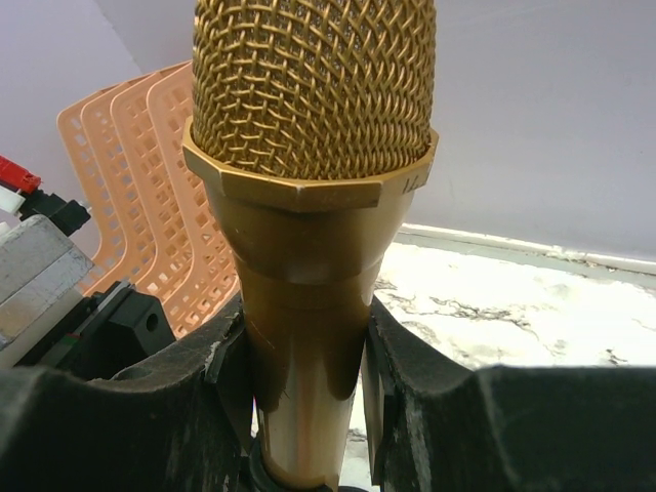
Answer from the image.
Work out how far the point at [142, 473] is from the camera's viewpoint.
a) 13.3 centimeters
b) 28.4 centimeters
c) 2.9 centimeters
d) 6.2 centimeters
d
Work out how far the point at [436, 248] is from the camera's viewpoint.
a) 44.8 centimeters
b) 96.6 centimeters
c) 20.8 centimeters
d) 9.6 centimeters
a
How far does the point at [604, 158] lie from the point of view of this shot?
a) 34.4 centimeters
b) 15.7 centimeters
a
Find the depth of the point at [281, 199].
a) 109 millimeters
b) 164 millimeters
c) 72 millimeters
c
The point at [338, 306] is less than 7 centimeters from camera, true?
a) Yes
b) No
b
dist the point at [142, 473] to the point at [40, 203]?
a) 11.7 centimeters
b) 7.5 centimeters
a
